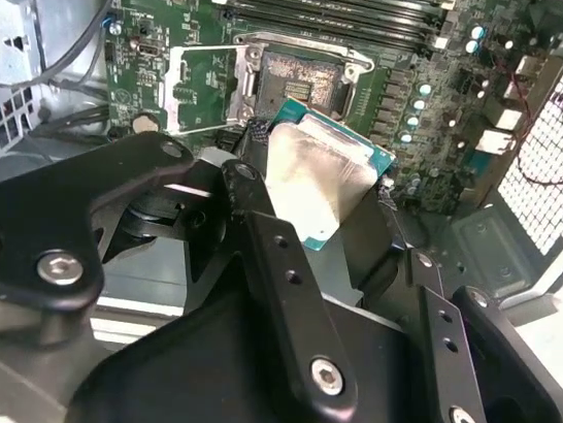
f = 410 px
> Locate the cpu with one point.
(319, 186)
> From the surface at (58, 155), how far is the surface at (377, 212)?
Approx. 30.5 centimetres.
